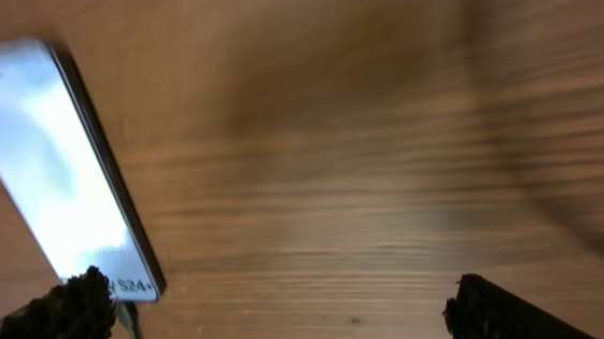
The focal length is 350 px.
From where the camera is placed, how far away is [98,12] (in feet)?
0.502

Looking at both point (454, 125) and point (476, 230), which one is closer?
point (454, 125)

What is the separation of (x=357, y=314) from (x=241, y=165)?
0.115 m

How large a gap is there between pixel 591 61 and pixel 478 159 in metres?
0.053

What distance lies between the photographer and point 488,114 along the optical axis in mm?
149

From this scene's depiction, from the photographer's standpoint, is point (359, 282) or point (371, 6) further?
point (359, 282)

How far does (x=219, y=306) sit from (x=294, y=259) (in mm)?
69

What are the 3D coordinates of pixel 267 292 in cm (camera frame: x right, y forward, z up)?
(-2.1, 21.5, -7.5)

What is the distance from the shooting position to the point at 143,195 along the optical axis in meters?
0.196

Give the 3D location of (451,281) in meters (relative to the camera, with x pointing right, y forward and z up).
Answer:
(0.080, 0.190, -0.060)

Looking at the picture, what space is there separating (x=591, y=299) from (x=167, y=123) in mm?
232

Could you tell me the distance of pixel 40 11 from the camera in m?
0.157

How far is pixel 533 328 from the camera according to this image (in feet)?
0.227

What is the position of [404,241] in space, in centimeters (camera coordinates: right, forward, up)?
(5.3, 18.4, -3.7)

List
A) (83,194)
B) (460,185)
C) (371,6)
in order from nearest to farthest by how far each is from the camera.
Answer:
(371,6), (460,185), (83,194)

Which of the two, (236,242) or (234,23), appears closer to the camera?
(234,23)

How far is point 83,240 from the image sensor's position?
209mm

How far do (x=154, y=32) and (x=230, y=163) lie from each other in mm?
70

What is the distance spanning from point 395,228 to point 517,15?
0.347ft

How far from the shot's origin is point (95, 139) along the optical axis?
0.572 feet

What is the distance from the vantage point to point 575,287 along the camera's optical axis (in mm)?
180

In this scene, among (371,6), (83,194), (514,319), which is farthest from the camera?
(83,194)

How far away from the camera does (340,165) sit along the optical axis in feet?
0.556
